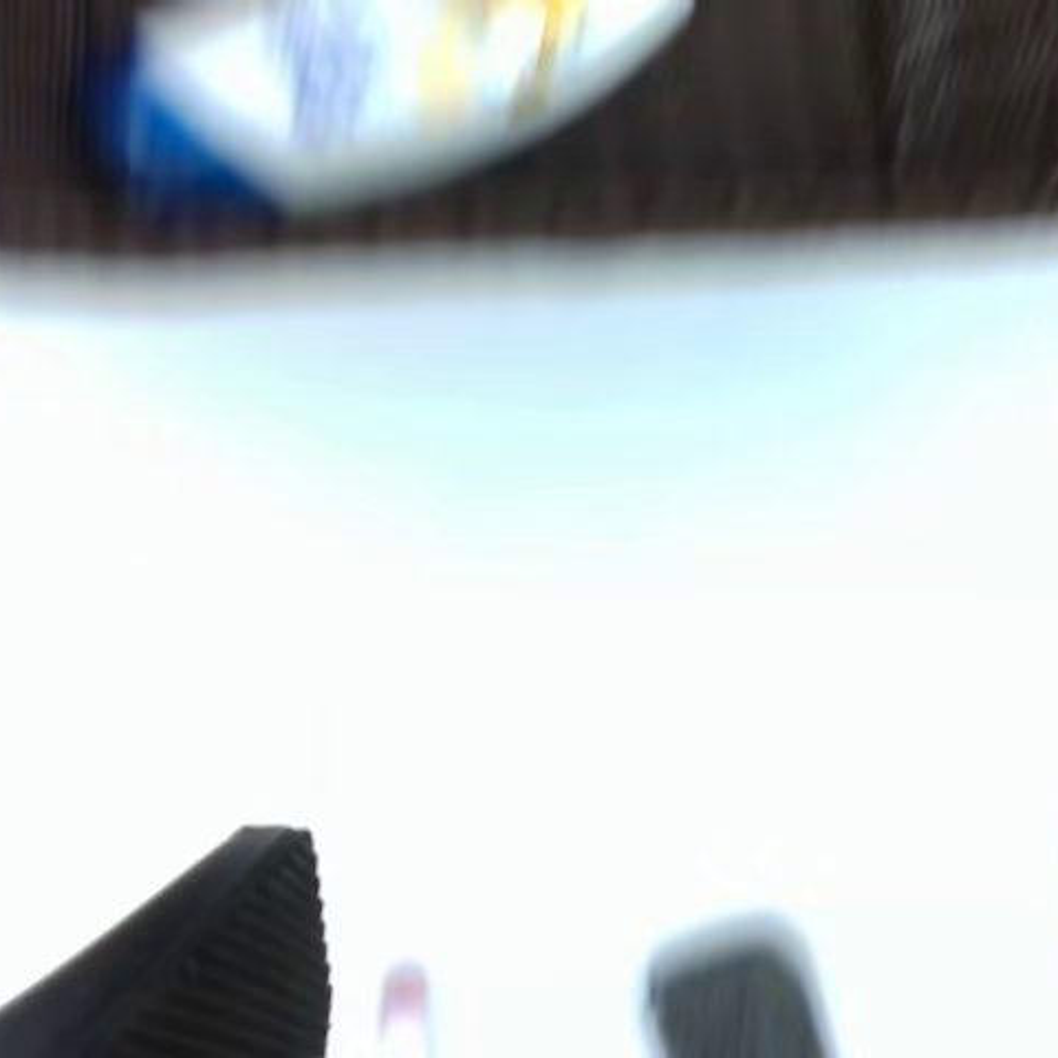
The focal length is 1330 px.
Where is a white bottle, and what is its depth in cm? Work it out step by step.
Position in the image: (386, 67)
Edges: (95, 108), (591, 108)
Size in the image = 591 - 95 = 496 px
Actual size ~ 13.0 cm
Distance = focal length * actual size / size in the image = 1330 * 13.0 / 496 = 34.9 cm
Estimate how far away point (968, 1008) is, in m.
0.431
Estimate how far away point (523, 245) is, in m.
0.373
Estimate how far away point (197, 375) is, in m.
0.363
